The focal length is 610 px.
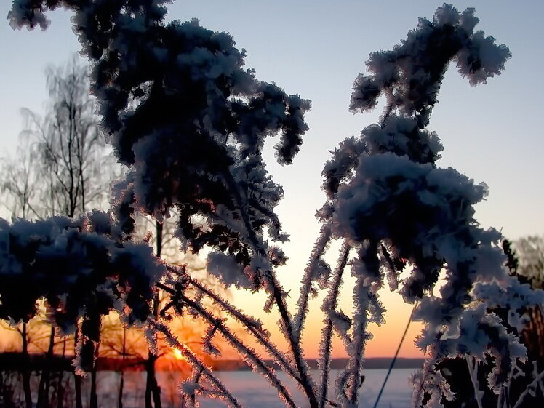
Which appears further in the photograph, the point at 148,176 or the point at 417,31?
the point at 417,31

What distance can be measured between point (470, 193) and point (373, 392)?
32.1 meters

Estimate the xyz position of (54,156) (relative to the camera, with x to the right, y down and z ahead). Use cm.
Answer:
(-623, -136, 1740)

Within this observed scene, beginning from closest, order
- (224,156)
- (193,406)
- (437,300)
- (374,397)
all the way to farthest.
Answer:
(437,300)
(224,156)
(193,406)
(374,397)

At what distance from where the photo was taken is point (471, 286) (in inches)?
69.6

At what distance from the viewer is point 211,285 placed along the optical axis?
15.6 metres

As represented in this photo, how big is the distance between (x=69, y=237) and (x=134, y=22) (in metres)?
0.81

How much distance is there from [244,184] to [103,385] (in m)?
34.2

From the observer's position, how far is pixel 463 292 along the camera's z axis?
177 cm

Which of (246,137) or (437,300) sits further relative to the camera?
(246,137)

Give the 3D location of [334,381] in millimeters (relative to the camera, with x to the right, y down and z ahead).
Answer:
(284, 802, 2771)

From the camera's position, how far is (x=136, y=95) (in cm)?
230

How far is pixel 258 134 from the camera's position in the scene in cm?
237

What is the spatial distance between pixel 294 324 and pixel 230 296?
952cm

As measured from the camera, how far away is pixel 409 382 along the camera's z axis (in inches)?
113

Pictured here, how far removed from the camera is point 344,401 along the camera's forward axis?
2.71m

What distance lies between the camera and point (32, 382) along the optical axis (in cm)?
3251

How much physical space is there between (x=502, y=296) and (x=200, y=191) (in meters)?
3.25

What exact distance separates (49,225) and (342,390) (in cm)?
147

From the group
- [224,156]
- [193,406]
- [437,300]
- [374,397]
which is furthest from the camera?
[374,397]

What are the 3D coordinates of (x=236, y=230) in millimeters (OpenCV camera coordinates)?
(-143, 103, 2415)

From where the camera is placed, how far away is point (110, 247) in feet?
6.60

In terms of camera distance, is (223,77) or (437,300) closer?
(437,300)
